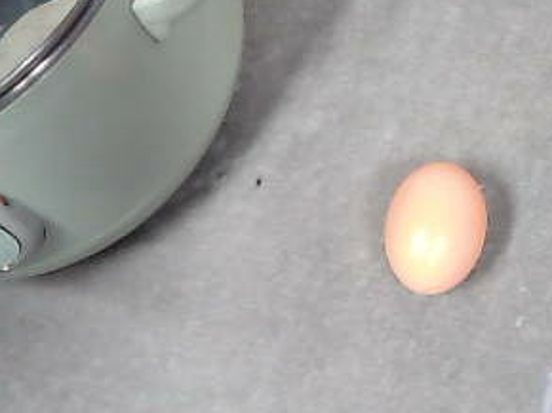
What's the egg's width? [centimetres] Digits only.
4.4
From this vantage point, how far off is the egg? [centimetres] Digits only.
35.7
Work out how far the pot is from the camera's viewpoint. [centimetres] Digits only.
37.2
